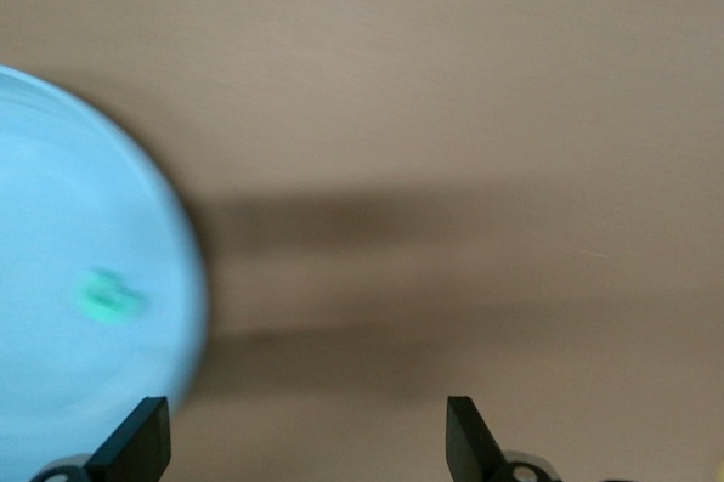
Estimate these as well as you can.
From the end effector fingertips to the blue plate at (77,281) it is 135 millimetres.
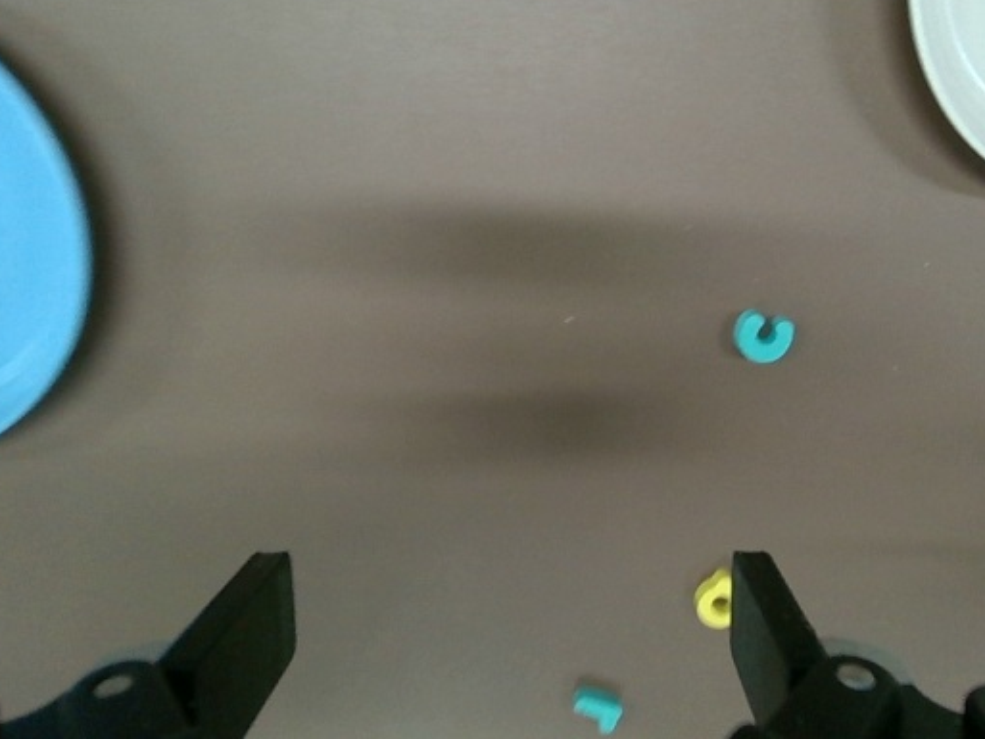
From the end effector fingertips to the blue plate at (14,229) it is 262 millimetres.
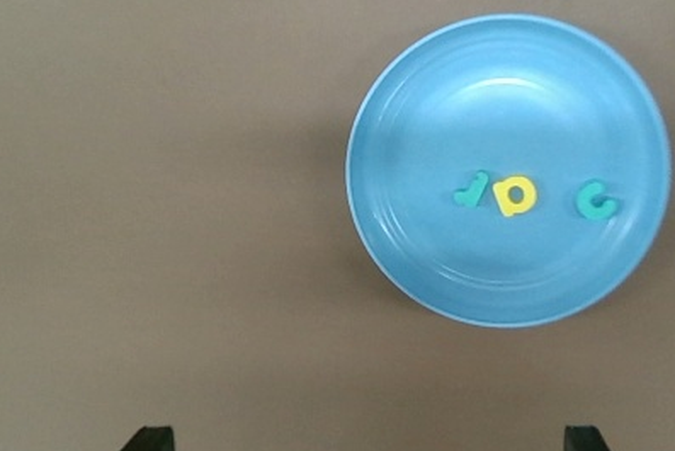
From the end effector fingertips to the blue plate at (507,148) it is 283 millimetres.
